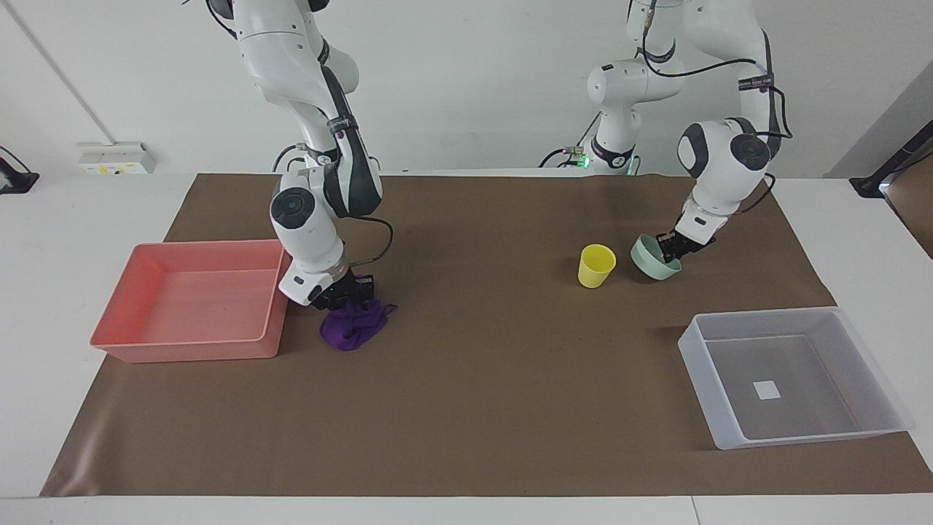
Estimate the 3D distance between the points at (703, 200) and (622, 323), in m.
0.30
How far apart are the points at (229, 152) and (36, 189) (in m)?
0.78
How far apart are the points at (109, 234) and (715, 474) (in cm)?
142.8
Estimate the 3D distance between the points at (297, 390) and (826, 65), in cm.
212.5
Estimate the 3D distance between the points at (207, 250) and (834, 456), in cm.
131.8
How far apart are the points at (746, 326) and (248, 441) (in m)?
1.03
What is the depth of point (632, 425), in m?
0.86
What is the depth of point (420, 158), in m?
1.99
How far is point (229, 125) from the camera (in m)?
1.81
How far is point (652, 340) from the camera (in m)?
0.96
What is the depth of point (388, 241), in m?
1.11
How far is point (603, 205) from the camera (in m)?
1.18
